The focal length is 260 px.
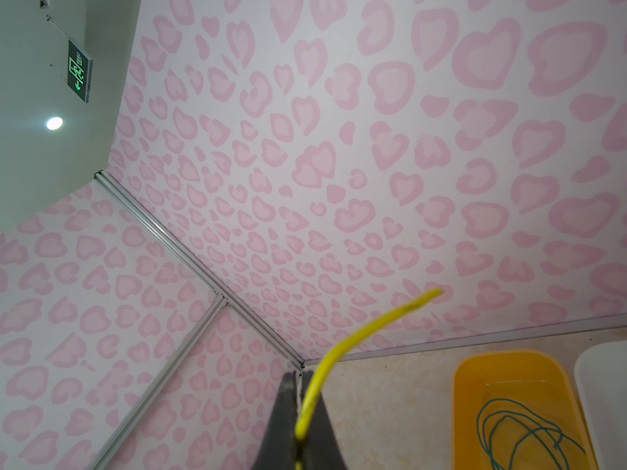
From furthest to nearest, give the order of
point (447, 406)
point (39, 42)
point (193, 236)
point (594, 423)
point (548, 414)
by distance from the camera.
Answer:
point (39, 42)
point (193, 236)
point (447, 406)
point (548, 414)
point (594, 423)

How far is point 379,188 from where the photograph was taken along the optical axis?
519 mm

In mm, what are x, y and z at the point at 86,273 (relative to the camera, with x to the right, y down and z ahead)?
(-659, 103, 718)

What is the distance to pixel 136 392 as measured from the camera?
69.8cm

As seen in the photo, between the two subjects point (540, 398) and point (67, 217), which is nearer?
point (540, 398)

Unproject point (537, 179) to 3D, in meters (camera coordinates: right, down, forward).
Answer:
(0.330, -0.078, 0.414)

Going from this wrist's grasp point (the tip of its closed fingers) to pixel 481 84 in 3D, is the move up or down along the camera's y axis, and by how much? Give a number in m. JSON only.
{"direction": "up", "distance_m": 0.243}

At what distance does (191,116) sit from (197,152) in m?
0.085

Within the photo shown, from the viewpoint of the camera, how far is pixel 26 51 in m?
1.487

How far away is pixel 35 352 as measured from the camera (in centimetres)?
60.0

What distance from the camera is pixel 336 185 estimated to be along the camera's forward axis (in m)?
0.553

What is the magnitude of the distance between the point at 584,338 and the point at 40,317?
1.165 metres

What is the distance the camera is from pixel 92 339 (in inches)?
26.62

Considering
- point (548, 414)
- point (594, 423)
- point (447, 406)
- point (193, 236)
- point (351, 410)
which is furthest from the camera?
point (193, 236)

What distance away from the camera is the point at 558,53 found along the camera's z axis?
1.096ft

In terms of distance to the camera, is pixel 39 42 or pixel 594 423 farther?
pixel 39 42

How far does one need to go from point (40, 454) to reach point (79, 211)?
0.580m

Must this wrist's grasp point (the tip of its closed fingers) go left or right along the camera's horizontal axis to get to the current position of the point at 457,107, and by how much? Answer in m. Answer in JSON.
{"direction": "right", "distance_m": 0.216}

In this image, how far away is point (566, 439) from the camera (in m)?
0.398

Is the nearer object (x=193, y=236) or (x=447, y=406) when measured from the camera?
(x=447, y=406)

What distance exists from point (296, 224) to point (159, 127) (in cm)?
41.7

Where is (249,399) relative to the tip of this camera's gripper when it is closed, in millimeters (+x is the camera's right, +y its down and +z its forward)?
(-214, 478, 793)

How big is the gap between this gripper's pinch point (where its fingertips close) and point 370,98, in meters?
0.443

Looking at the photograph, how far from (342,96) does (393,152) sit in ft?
0.415

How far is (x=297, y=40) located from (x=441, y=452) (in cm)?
72.3

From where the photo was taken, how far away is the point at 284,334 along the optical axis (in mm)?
987

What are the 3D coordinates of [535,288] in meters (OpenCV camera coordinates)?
(0.406, 0.093, 0.513)
